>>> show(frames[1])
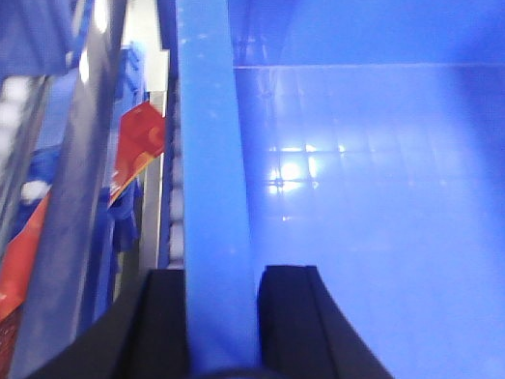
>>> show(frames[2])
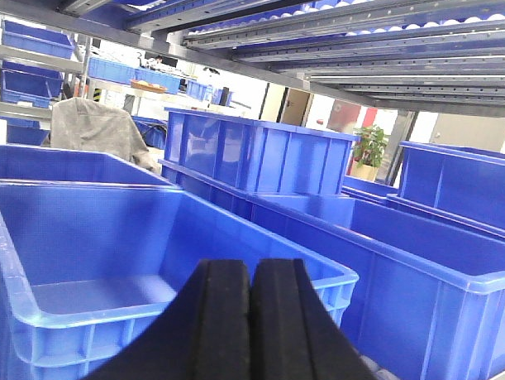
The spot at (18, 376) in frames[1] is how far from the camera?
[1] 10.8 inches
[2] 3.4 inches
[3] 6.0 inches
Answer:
1
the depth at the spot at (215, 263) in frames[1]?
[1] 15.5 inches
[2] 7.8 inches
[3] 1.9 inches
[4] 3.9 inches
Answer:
4
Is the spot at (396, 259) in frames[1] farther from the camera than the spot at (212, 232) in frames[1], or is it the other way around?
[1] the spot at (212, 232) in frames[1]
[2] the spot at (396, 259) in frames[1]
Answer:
2
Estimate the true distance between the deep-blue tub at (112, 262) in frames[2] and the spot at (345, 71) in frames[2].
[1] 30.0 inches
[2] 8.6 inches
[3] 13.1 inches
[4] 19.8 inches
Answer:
1
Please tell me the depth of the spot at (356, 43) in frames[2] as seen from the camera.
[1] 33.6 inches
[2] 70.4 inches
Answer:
1
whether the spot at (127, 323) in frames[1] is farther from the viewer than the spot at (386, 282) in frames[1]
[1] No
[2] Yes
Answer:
1
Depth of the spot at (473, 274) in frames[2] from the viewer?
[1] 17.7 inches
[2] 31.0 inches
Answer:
2
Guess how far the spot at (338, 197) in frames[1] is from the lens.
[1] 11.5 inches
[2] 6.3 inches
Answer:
1
